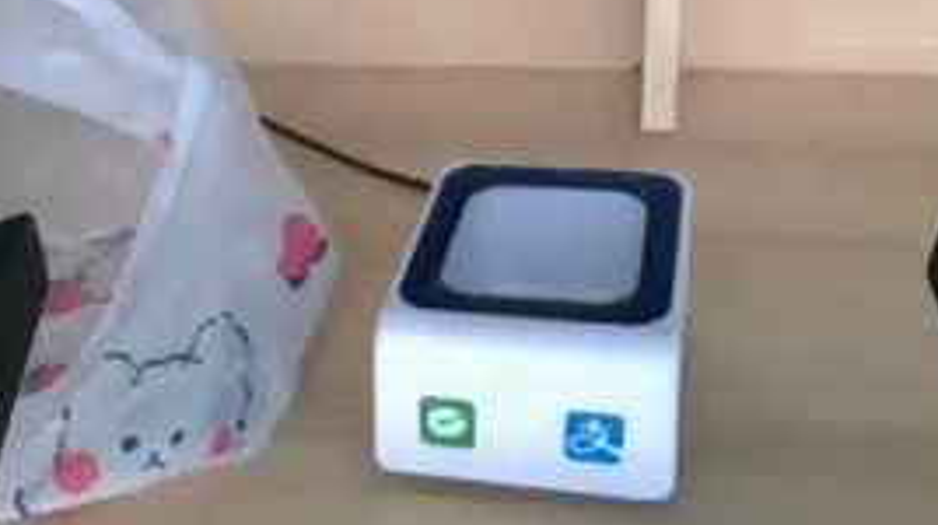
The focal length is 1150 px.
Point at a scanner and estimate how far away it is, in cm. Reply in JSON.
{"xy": [537, 330], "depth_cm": 35.1}
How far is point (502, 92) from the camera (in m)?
0.703
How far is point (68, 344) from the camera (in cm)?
46.0
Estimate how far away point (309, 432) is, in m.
0.405
